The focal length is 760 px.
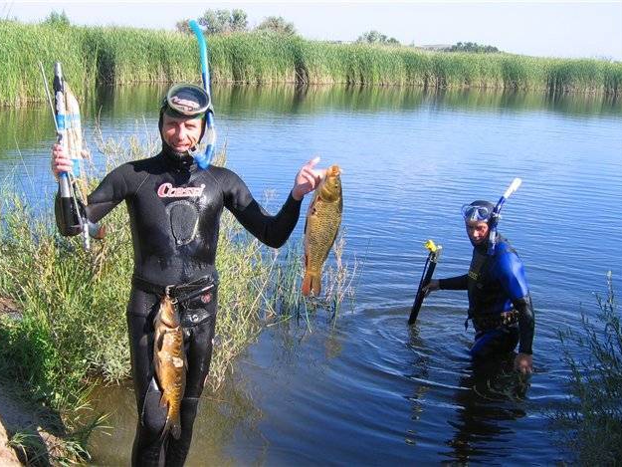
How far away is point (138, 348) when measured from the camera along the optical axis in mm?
4236

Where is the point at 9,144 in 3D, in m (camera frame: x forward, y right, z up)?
(16.80, -6.64, 1.95)

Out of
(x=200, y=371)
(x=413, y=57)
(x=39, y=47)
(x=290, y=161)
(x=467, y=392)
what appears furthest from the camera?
(x=413, y=57)

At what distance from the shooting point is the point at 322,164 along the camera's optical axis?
674 inches

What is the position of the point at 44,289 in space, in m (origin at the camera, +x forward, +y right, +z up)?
(5.82, -2.03, -0.43)

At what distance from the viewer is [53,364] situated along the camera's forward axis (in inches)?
222

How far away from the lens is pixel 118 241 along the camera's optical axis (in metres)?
6.00

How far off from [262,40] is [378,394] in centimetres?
3369

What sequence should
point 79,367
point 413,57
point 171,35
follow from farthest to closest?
point 413,57 → point 171,35 → point 79,367

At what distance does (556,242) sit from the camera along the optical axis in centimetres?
1271

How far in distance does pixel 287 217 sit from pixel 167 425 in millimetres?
1337

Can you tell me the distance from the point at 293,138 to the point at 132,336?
17.1 metres

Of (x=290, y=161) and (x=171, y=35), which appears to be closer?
(x=290, y=161)

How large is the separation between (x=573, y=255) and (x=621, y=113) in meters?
28.0

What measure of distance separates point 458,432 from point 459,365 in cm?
142

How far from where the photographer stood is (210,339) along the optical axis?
4432mm

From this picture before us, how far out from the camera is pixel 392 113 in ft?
100

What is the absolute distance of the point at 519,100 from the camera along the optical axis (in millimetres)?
41335

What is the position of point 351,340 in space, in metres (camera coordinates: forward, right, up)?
(8.27, 0.44, -1.15)

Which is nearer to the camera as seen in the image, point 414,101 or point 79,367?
point 79,367

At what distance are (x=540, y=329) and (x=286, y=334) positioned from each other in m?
3.11

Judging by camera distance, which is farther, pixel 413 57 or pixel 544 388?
pixel 413 57

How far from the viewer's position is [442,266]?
438 inches
